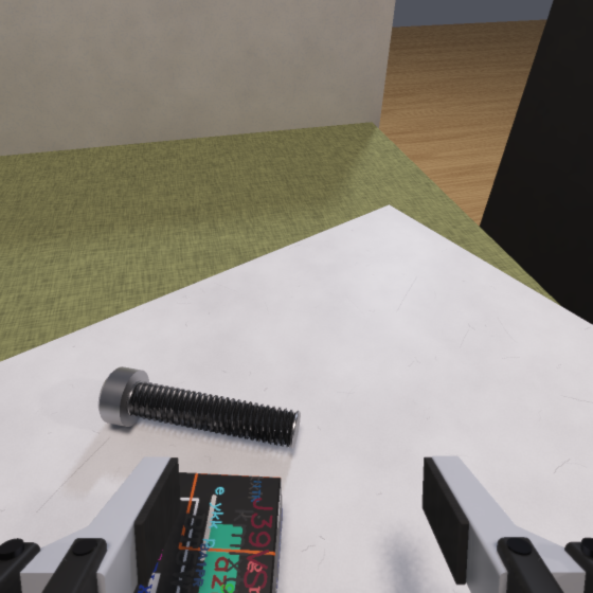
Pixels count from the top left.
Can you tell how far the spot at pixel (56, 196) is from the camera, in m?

0.443 m

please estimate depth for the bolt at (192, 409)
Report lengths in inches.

9.0 in

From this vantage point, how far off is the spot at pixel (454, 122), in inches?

94.5 in

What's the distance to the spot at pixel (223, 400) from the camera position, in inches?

9.2 in

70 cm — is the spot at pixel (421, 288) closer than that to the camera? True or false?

true

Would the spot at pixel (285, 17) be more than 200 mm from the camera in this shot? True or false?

true

